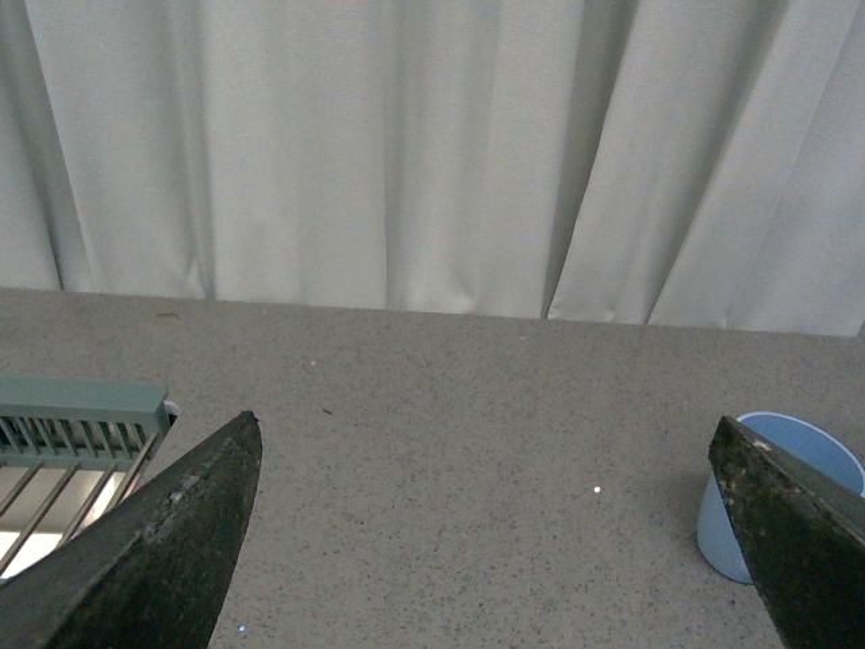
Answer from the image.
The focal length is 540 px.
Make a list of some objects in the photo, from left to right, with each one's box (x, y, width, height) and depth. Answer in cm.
1. white curtain: [0, 0, 865, 334], 55.5 cm
2. green dish rack: [0, 375, 176, 202], 48.7 cm

